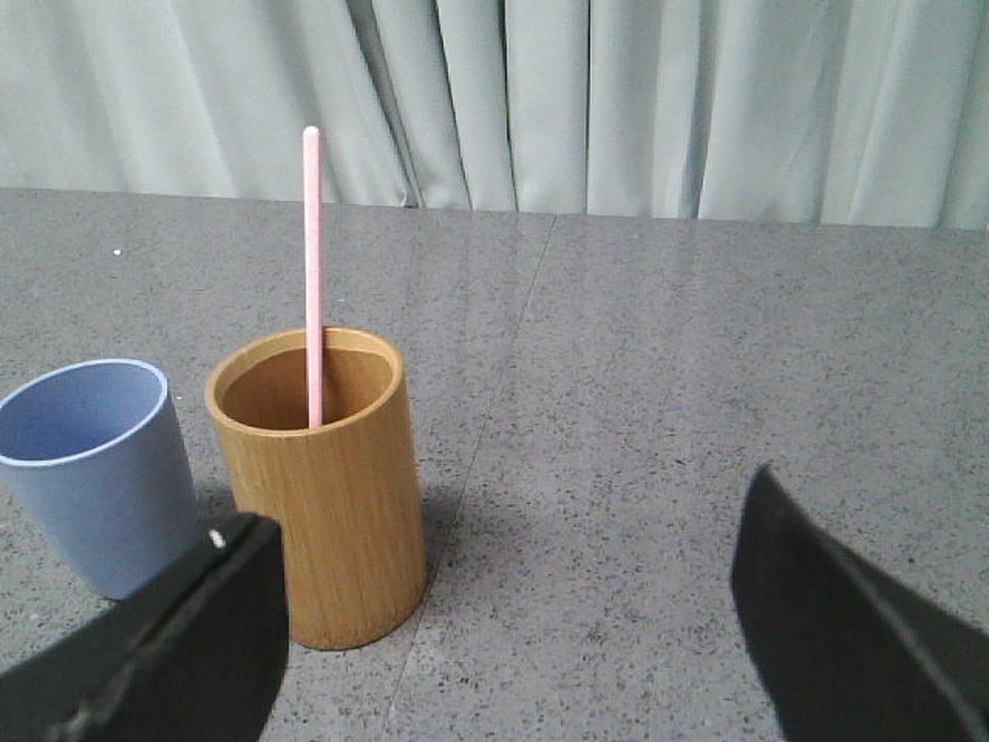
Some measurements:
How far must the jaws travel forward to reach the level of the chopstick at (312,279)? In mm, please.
229

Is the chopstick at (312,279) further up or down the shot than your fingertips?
up

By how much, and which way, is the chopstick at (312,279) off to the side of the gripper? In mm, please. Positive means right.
-83

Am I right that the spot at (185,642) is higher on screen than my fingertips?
no

